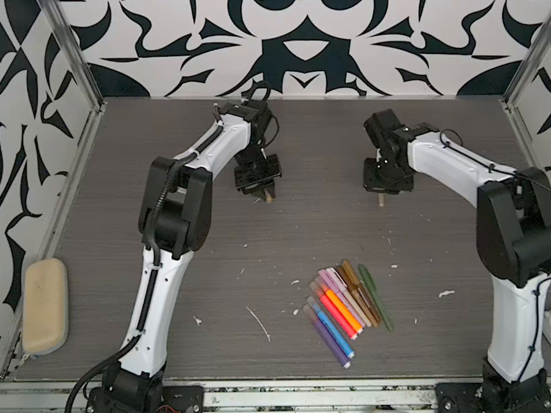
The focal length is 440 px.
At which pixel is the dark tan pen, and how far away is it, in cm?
(349, 270), 90.5 cm
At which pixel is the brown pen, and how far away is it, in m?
(338, 268), 0.908 m
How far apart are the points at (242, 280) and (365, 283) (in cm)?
25.2
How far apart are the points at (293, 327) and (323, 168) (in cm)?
37.9
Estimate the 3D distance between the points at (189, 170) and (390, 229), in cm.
52.8
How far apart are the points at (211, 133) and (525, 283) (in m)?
0.50
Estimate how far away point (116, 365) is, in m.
0.65
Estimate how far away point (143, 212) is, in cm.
64.8
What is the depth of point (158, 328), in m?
0.65
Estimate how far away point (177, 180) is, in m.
0.67
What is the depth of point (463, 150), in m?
0.66
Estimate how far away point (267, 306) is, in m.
0.87
